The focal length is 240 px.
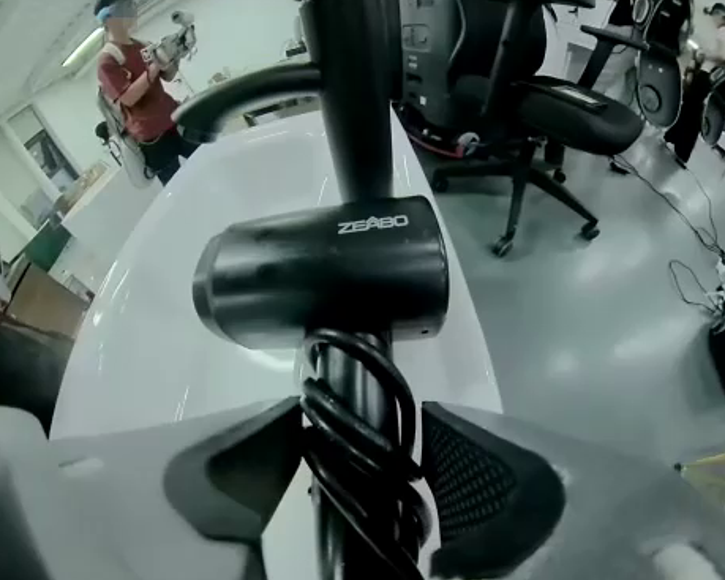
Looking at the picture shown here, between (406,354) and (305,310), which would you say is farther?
(406,354)

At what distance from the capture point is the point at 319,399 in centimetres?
9.7

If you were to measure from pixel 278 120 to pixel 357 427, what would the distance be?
52.2 cm

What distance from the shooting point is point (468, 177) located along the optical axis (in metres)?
0.981

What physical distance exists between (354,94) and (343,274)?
0.091 metres

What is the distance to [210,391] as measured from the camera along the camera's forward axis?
155mm

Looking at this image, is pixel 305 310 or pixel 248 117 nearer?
pixel 305 310

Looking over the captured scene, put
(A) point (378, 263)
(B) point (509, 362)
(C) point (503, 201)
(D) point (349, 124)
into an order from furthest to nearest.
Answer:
(C) point (503, 201) > (B) point (509, 362) > (D) point (349, 124) > (A) point (378, 263)

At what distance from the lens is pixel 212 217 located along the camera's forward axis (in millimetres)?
326

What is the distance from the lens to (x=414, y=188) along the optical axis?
200 millimetres

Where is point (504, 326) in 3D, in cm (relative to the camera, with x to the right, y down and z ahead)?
(41.8, 10.8, 63.8)

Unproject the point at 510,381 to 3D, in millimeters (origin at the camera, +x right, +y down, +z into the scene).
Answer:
(401, 250, 564)

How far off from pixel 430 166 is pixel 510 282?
2.181ft

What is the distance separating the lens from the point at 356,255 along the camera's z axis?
0.294ft

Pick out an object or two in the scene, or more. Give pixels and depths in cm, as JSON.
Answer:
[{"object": "hair dryer", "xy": [324, 278], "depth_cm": 9.0}]

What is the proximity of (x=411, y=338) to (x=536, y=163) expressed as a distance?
0.994m

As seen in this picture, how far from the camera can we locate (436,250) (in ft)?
0.288

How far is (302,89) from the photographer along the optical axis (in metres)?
0.096
